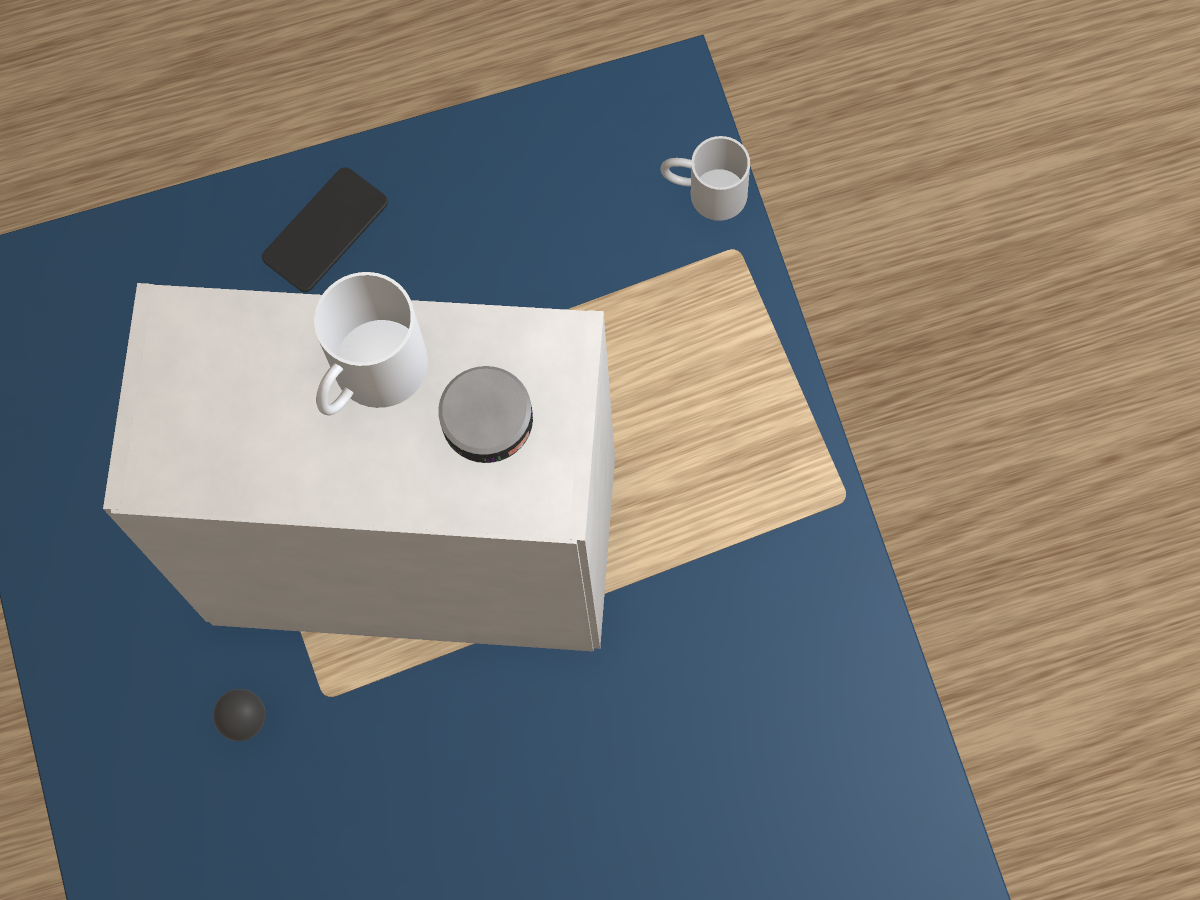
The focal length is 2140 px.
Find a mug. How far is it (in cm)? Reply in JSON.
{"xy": [715, 177], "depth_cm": 254.9}
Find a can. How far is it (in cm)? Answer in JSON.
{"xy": [485, 414], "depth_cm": 194.5}
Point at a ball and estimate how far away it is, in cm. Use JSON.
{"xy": [239, 715], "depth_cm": 231.7}
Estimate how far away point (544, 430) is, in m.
1.976
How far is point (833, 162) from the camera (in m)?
3.254
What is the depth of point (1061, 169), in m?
3.239
